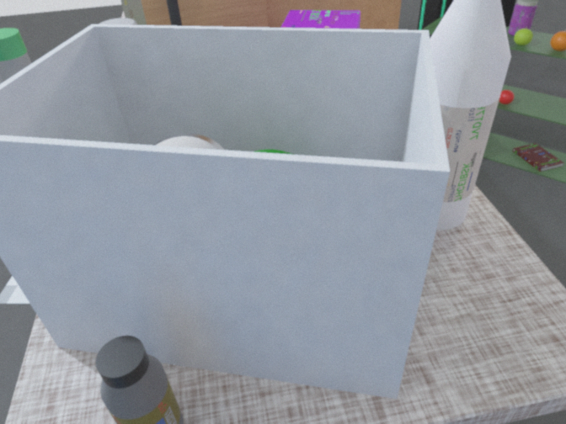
1. which is nearer, the surface at (x=201, y=296) or the surface at (x=219, y=84)
A: the surface at (x=219, y=84)
B: the surface at (x=201, y=296)
B
2. Depth to the bottle located at (x=136, y=384), please.
A: 286 mm
B: 166 mm
A
3. depth from camera for the surface at (x=398, y=271)
A: 267 mm
B: 75 mm
C: 142 mm
A
4. camera to the surface at (x=361, y=161) longer than camera to the surface at (x=377, y=27)?
A: Yes
B: No
B
5. What's the depth to the surface at (x=197, y=251)?
A: 576 mm
B: 290 mm
C: 146 mm
B
